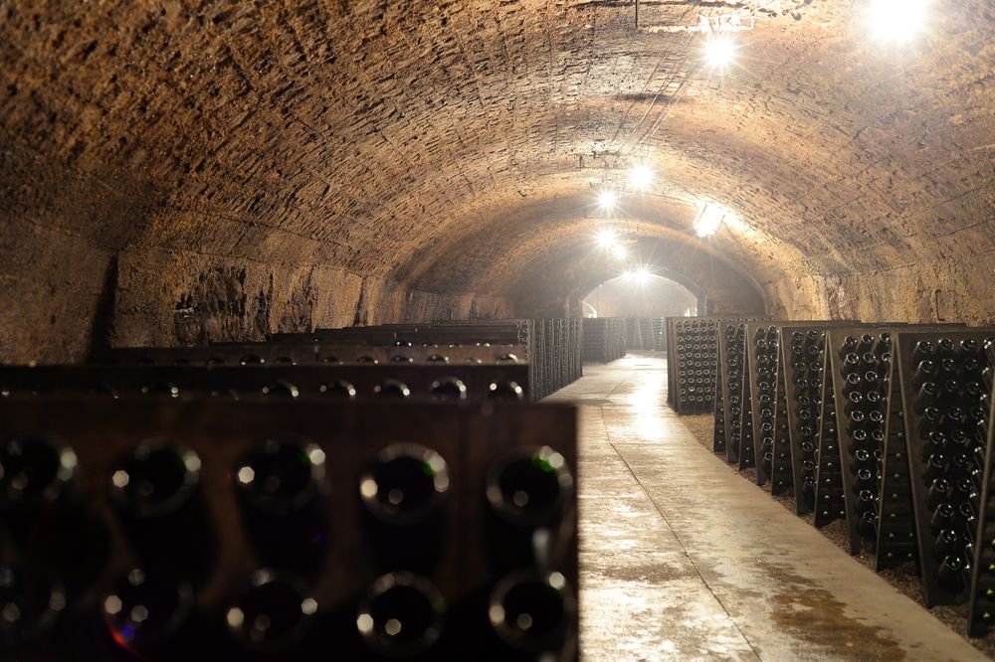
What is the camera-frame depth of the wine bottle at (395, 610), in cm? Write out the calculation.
Opposite edges: (357, 615), (444, 615)
Real span parallel to the image plane ≈ 16.3 cm
Span in pixels = 444 - 357 = 87 px
Focal length ≈ 850 px
Distance from the camera = focal length × real span / span in pixels = 850 × 16.3 / 87 = 159.3 cm
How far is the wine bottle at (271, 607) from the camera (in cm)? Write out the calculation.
Opposite edges: (299, 580), (247, 651)
Real span parallel to the image plane ≈ 16.7 cm
Span in pixels = √((299 - 247)² + (651 - 580)²) = 88 px
Distance from the camera = focal length × real span / span in pixels = 850 × 16.7 / 88 = 161.3 cm
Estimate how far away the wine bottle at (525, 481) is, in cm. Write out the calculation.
Opposite edges: (485, 485), (576, 485)
Real span parallel to the image plane ≈ 17.0 cm
Span in pixels = 576 - 485 = 91 px
Distance from the camera = focal length × real span / span in pixels = 850 × 17.0 / 91 = 158.8 cm
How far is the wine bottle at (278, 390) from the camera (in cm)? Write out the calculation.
Opposite edges: (261, 389), (299, 391)
Real span parallel to the image plane ≈ 12.6 cm
Span in pixels = √((299 - 261)² + (391 - 389)²) = 38 px
Distance from the camera = focal length × real span / span in pixels = 850 × 12.6 / 38 = 281.8 cm
